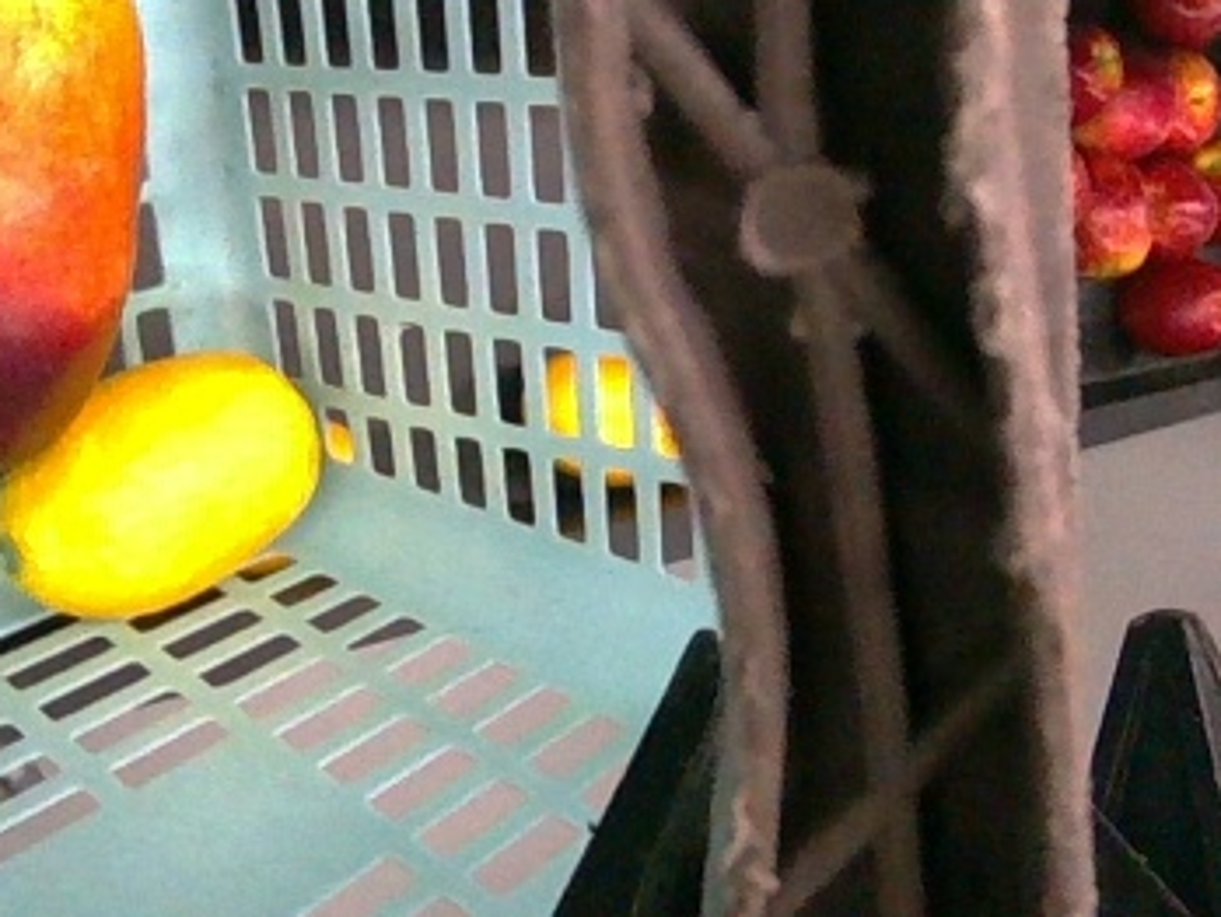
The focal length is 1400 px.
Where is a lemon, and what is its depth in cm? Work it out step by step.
Position in the image: (162, 488)
Edge pixels: (46, 604), (279, 371)
Apparent size = √((279 - 46)² + (604 - 371)²) = 330 px
Physical size ≈ 7.5 cm
Distance = focal length × physical size / apparent size = 1400 × 7.5 / 330 = 31.8 cm
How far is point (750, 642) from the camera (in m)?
0.073
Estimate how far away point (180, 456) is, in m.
0.322
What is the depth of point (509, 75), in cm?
28.9
